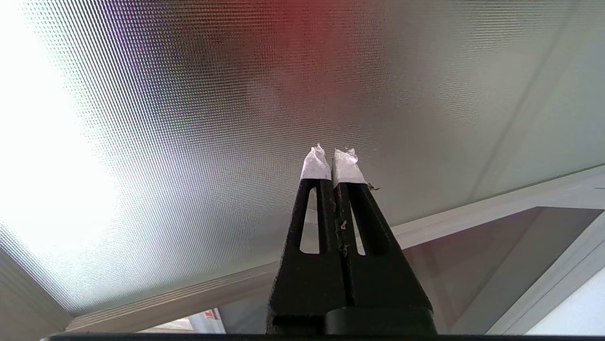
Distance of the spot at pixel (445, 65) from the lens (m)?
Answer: 0.255
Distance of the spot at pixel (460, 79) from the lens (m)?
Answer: 0.265
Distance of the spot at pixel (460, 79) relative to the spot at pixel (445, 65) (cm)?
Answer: 2.2
